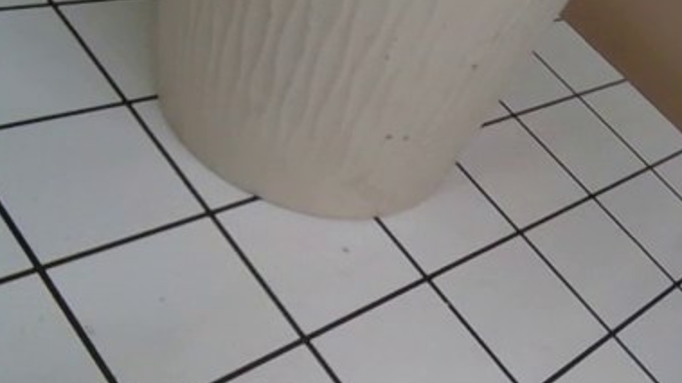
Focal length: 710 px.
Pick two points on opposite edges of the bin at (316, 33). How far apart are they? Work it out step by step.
Real size ≈ 21.7 cm
Opposite edges: (159, 33), (540, 33)
Size in the image = 540 - 159 = 381 px
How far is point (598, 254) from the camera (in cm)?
55.1
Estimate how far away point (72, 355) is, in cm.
34.3
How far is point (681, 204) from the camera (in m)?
0.641
